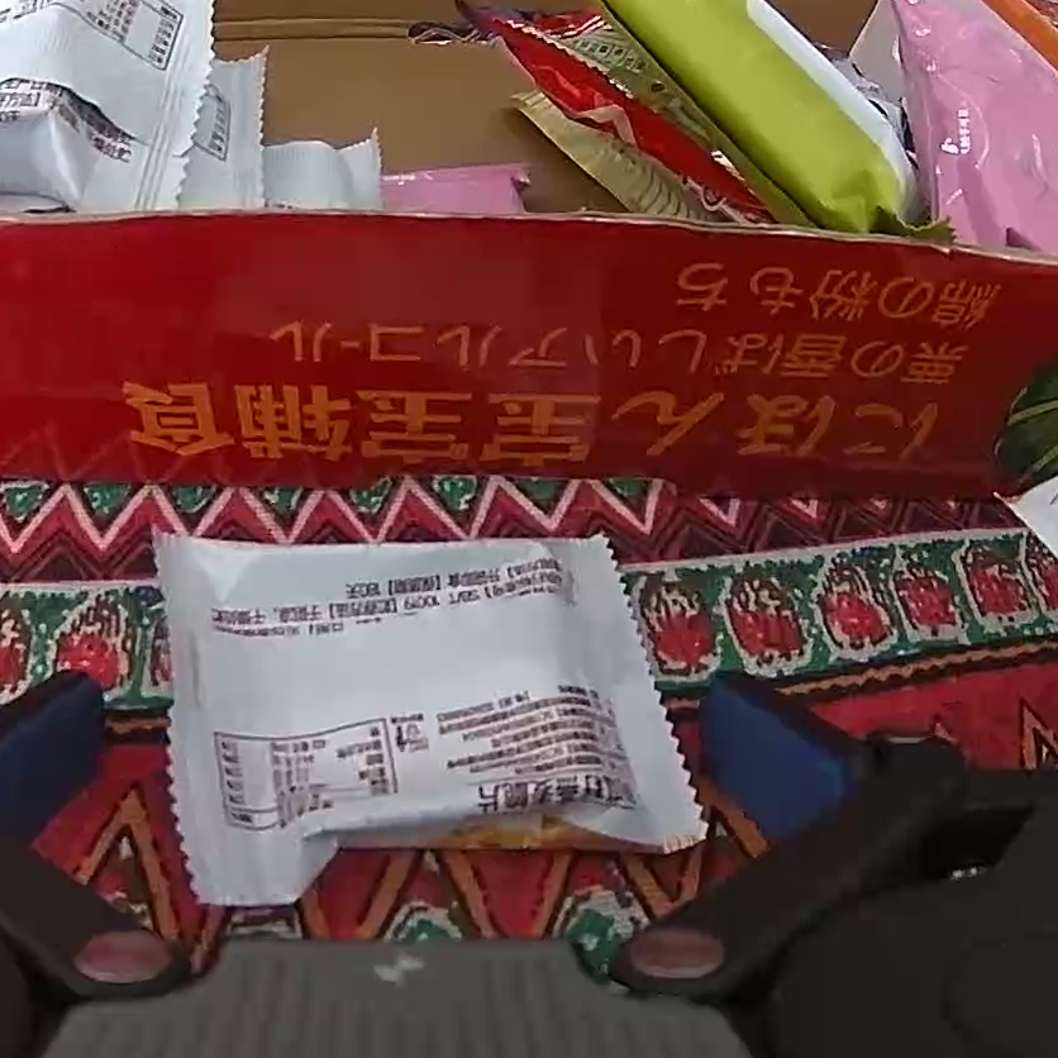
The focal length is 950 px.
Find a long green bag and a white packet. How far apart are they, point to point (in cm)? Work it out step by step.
Long green bag: at (733, 48), depth ≈ 16.0 cm
White packet: at (416, 706), depth ≈ 14.1 cm
Offset in the image plane ≈ 13.0 cm
Depth offset = 16.0 - 14.1 = 1.9 cm
Total distance = √(offset in the image plane² + depth offset²) = √(13.0² + 1.9²) = 13.1 cm
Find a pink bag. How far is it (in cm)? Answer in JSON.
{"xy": [1024, 137], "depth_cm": 15.2}
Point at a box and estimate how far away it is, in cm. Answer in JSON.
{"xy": [416, 365], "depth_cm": 15.5}
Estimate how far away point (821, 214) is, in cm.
14.9
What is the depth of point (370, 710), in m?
0.141
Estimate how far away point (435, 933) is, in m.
0.129
